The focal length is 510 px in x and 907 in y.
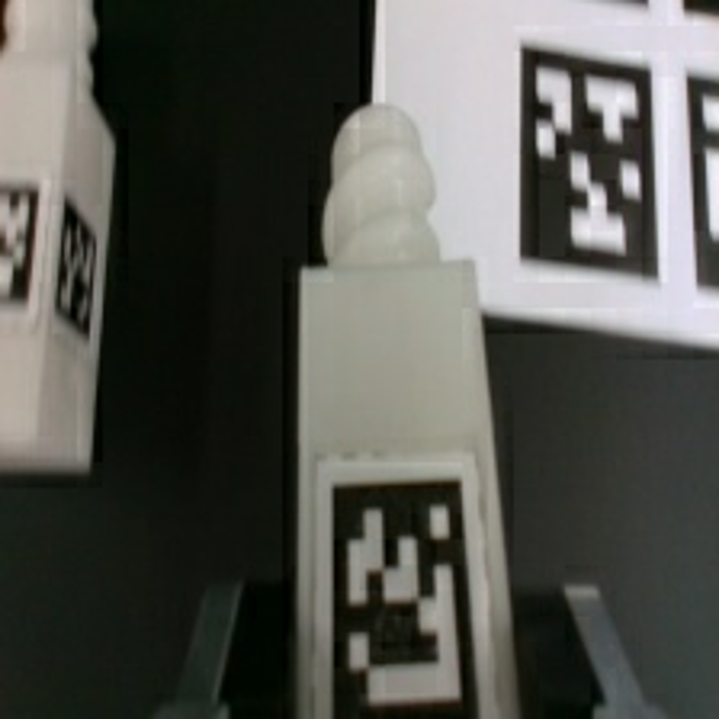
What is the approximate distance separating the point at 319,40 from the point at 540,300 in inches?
3.66

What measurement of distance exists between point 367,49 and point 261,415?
8.3 cm

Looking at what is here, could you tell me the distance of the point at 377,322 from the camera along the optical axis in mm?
84

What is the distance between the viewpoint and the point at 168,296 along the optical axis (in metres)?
0.166

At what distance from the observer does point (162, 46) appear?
0.178 meters

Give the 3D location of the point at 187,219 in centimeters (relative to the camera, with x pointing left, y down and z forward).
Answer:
(5.9, -2.5, 17.0)

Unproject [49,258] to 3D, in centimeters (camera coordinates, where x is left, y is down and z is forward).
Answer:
(8.4, -1.4, 13.6)

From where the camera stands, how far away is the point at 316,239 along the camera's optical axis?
171mm

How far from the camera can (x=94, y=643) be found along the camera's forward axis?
15.0 centimetres

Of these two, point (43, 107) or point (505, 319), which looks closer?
point (43, 107)

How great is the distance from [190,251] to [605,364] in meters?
0.139

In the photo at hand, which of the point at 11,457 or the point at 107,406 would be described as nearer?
the point at 11,457

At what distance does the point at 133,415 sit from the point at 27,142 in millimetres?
52

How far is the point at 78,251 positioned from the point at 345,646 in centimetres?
11.9

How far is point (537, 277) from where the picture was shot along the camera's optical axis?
17.2 cm

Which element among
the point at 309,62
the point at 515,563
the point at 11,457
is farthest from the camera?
the point at 309,62

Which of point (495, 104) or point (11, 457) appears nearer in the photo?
point (11, 457)

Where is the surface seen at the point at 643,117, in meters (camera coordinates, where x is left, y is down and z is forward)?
(-0.100, -0.048, 0.183)

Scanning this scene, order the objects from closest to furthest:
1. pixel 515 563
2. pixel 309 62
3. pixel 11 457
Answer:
pixel 11 457 < pixel 515 563 < pixel 309 62

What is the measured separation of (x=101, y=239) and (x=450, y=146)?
0.385ft

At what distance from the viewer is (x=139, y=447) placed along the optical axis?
158 mm

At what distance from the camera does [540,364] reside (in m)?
0.168

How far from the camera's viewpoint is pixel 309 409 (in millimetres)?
81
